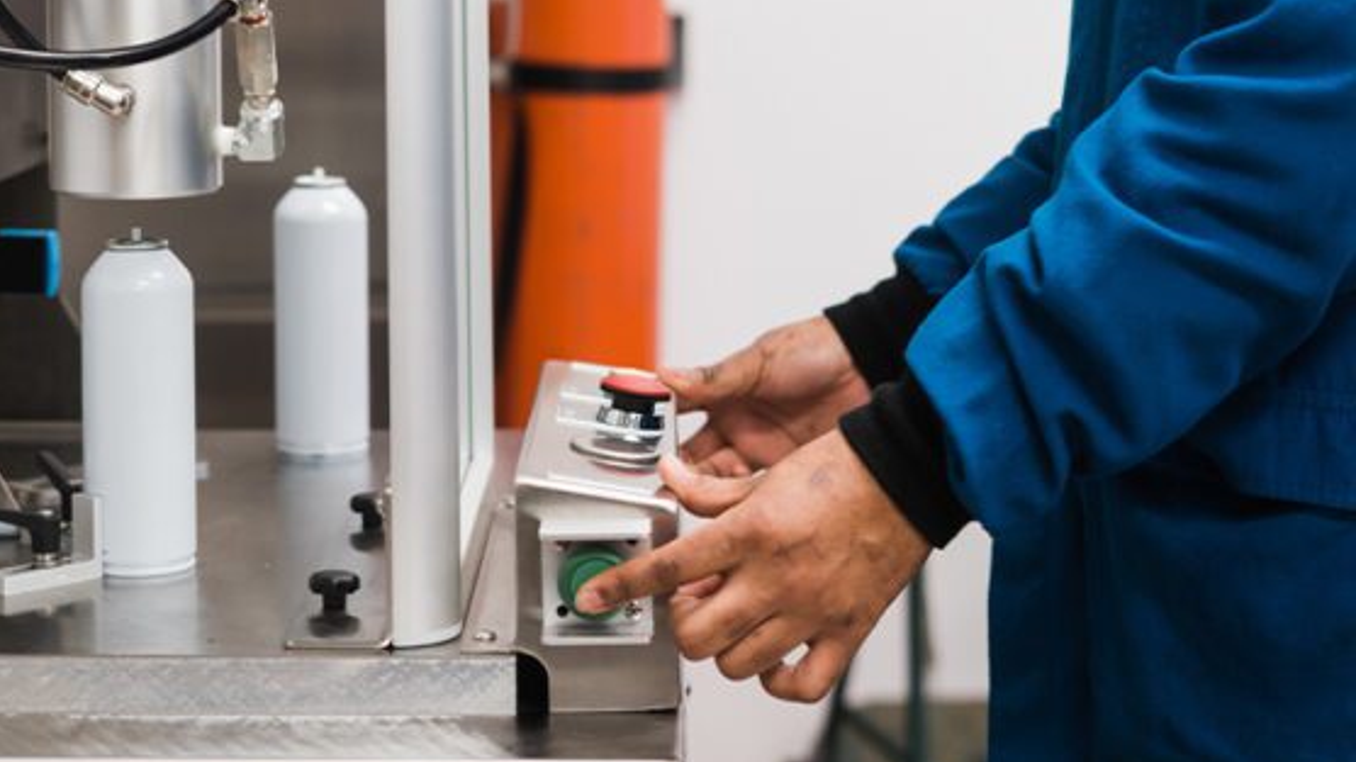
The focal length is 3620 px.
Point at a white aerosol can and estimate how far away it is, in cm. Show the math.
Position in the image: (142, 407)
Edges: (135, 230), (147, 575)
Size in pixels = √((147 − 135)² + (575 − 230)²) = 345 px
Actual size ≈ 17.3 cm
Depth = focal length × actual size / size in pixels = 3620 × 17.3 / 345 = 181.5 cm
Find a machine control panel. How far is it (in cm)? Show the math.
Position in the image: (592, 492)
Edges: (580, 643), (604, 366)
Size in pixels = √((604 − 580)² + (643 − 366)²) = 278 px
Actual size ≈ 13.1 cm
Depth = focal length × actual size / size in pixels = 3620 × 13.1 / 278 = 170.6 cm
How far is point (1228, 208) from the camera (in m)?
1.613
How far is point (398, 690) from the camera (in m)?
1.656
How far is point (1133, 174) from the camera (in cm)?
163.0
